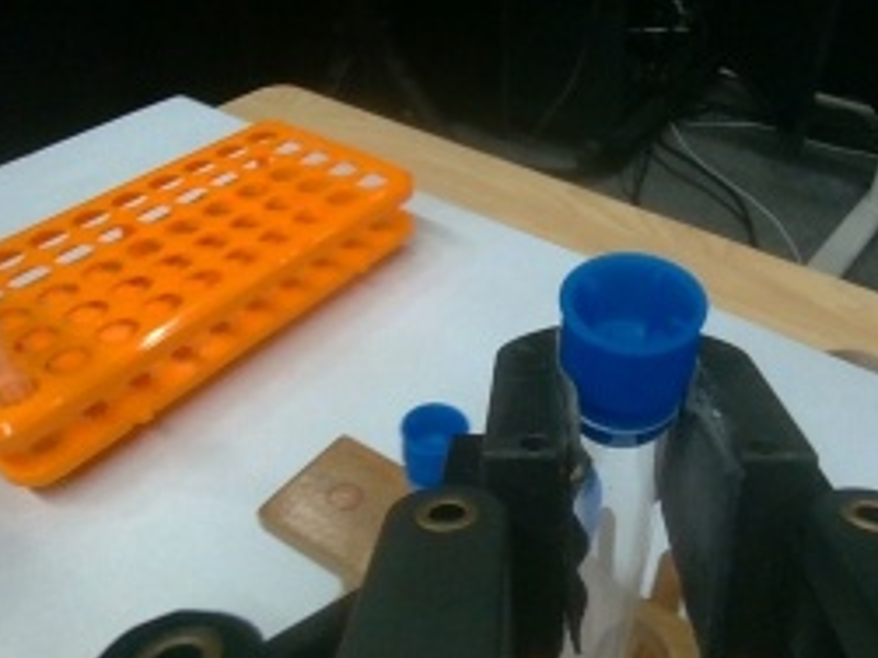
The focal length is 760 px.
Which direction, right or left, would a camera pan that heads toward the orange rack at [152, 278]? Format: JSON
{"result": "left"}
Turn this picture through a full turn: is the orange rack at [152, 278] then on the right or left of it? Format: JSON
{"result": "left"}
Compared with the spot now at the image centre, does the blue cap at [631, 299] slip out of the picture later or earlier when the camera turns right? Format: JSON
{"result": "later"}
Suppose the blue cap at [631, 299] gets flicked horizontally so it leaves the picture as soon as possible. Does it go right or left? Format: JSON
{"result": "right"}
